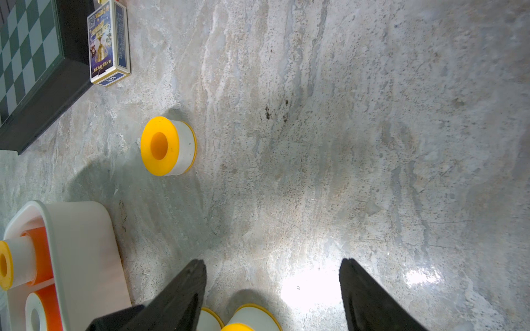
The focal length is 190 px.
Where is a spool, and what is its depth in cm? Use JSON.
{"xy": [168, 145], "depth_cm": 18.2}
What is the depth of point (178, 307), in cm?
7.6
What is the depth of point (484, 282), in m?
0.108
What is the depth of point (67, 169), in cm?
30.7
